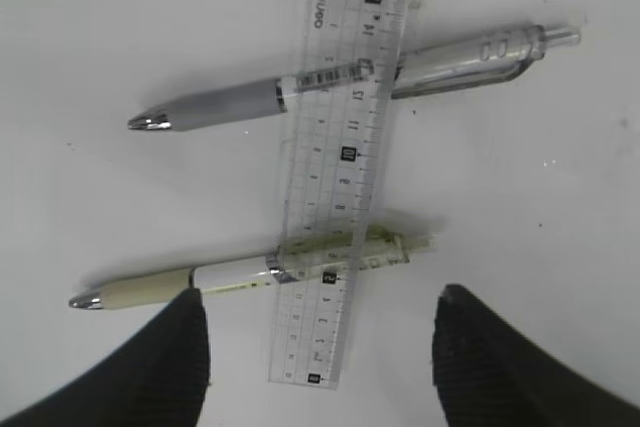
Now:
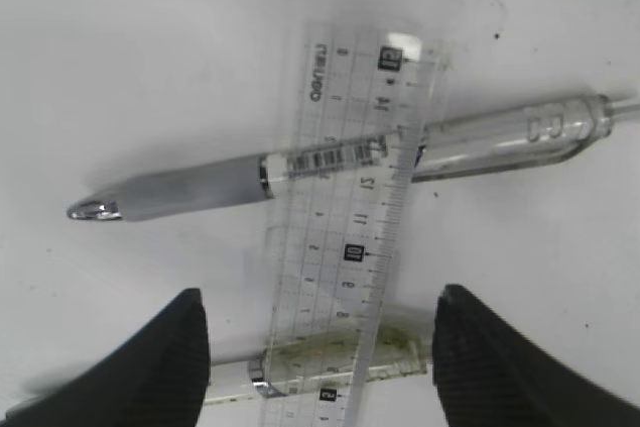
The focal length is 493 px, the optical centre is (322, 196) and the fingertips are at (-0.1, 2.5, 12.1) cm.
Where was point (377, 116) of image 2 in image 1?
[364, 40]
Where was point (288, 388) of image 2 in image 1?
[297, 272]
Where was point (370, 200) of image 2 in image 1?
[360, 109]
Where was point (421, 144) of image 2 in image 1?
[399, 65]
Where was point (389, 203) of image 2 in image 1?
[375, 111]
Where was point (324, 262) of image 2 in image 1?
[325, 161]
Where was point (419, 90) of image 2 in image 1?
[396, 18]
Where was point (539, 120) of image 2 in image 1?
[490, 44]
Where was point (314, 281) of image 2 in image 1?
[318, 178]
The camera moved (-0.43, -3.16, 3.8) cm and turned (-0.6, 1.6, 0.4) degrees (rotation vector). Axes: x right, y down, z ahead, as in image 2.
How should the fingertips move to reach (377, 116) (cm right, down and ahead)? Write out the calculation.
Match in image 1: (364, 40)
Lens distortion: small
Corrected for the turn = (364, 40) rotated by (0.6, -1.6, -0.4) degrees = (349, 34)
Shift in y = 34 - 116 = -82 px
Pixels from centre = 34 - 196 = -162 px
Depth = (focal length * move down - pixels from centre * move ahead) / shift = (493 * (-3.16) - (-162) * 3.8) / (-82) = (-1557.88 - (-615.6)) / (-82) = -942.28 / (-82) = 11.5 cm
Right of the camera = (x - centre x) * depth / focal length = (377 - 322) * 11.5 / 493 = 1.3 cm
Down from the camera = (y - centre y) * depth / focal length = (116 - 196) * 11.5 / 493 = -1.9 cm
Offset = (right, down, depth) - fingertips = (1.3, -1.9, 11.5) - (-0.1, 2.5, 12.1) = (1.4, -4.4, -0.6) cm
Between the fingers? no
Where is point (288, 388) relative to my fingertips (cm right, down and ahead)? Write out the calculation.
Match in image 1: (297, 272)
Lens distortion: small
Corrected for the turn = (297, 272) rotated by (0.6, -1.6, -0.4) degrees = (284, 267)
Shift in y = 267 - 388 = -121 px
Pixels from centre = 267 - 196 = 71 px
Depth = (focal length * move down - pixels from centre * move ahead) / shift = (493 * (-3.16) - 71 * 3.8) / (-121) = (-1557.88 - 269.8) / (-121) = -1827.68 / (-121) = 15.1 cm
Right of the camera = (x - centre x) * depth / focal length = (288 - 322) * 15.1 / 493 = -1.0 cm
Down from the camera = (y - centre y) * depth / focal length = (388 - 196) * 15.1 / 493 = 5.9 cm
Offset = (right, down, depth) - fingertips = (-1.0, 5.9, 15.1) - (-0.1, 2.5, 12.1) = (-0.9, 3.4, 3.0) cm
Between the fingers? no
